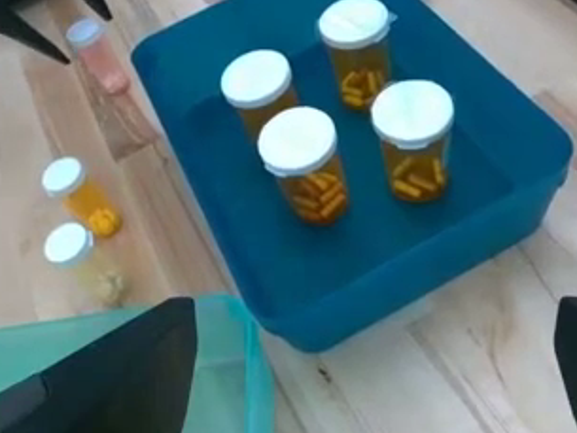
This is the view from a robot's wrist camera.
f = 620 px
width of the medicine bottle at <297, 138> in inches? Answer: ~1.4 in.
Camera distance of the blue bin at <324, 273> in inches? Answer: ~14.9 in.
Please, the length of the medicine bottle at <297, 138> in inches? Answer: ~3.0 in.
